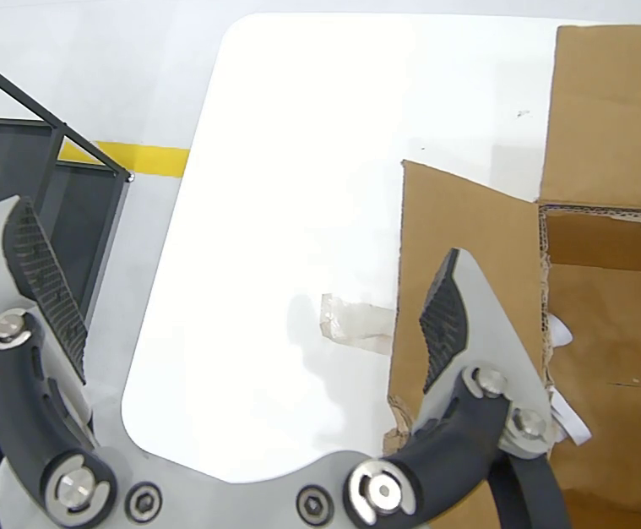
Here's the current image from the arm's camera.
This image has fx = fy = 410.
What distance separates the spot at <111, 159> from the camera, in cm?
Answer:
about 116.7 cm
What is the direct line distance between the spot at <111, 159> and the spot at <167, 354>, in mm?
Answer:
about 959 mm
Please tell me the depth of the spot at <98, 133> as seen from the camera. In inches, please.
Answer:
about 46.9 in
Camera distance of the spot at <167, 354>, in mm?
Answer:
about 462 mm
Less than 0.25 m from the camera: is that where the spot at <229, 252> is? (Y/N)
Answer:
N
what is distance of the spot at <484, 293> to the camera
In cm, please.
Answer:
about 12.3 cm
